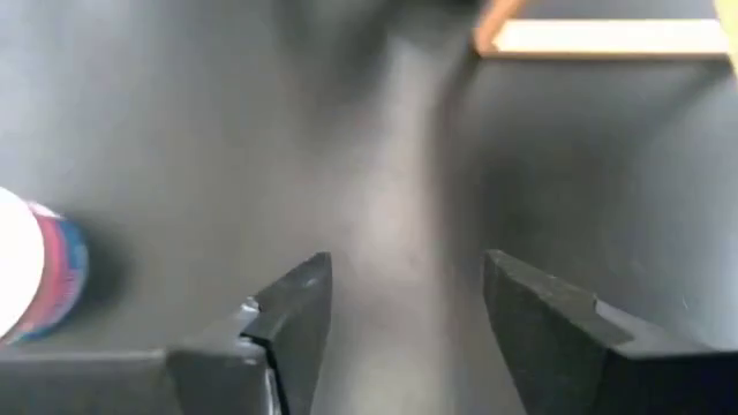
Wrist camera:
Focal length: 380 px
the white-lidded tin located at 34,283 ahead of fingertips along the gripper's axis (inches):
2.0
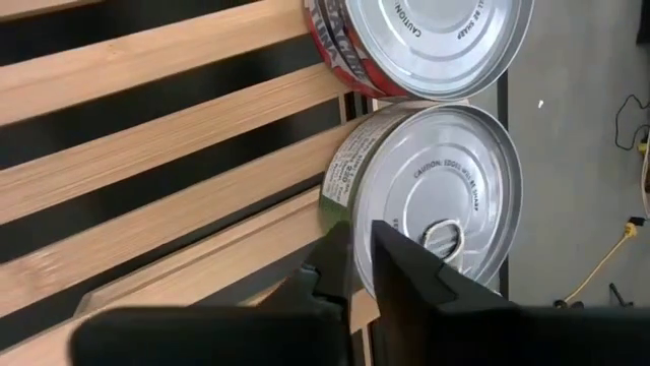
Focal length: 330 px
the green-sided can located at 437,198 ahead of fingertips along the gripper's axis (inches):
1.0
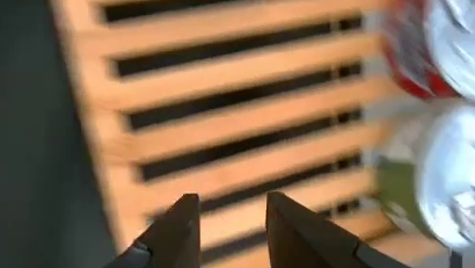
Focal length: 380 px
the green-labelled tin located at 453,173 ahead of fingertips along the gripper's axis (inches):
4.0
